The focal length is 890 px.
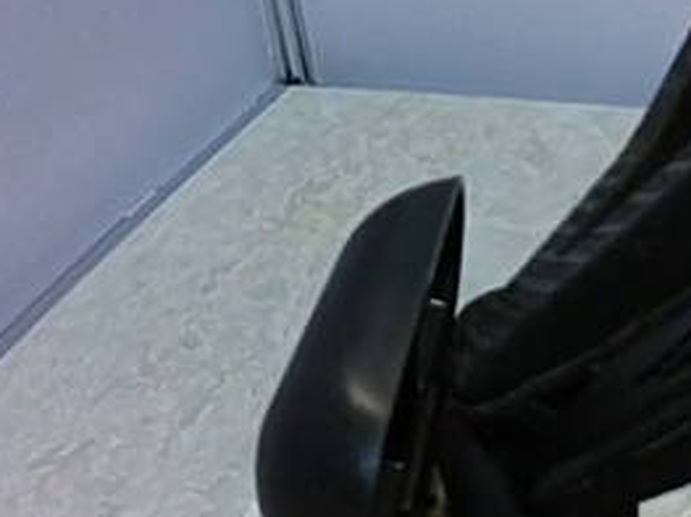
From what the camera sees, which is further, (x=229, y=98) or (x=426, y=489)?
(x=229, y=98)

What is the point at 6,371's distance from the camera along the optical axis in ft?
2.100

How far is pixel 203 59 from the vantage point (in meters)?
0.884

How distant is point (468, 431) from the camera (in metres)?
0.082

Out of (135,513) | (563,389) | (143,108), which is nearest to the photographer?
(563,389)

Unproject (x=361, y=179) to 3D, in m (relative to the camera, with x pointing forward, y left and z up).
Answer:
(0.768, -0.014, 0.068)

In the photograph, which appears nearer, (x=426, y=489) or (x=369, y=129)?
(x=426, y=489)

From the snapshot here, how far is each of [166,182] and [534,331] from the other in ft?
2.626

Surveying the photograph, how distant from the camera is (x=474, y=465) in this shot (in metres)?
0.081

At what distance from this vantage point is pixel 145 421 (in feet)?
1.880

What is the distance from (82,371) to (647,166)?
23.17 inches

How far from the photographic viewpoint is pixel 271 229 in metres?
0.728

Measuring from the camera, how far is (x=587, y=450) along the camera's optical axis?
2.92 inches

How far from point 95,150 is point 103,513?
0.363 metres

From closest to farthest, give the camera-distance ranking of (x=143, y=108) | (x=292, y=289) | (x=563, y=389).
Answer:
(x=563, y=389)
(x=292, y=289)
(x=143, y=108)

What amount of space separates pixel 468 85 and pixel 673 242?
2.896 ft

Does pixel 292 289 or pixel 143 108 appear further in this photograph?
pixel 143 108

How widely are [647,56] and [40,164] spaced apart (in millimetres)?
566

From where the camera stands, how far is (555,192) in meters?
0.690

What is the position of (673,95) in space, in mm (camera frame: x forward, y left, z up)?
(92, -36, 18)

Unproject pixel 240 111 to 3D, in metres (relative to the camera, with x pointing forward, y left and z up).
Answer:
(0.945, 0.114, 0.154)

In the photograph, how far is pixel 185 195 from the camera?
31.56 inches

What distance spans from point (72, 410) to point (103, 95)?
30.4 cm
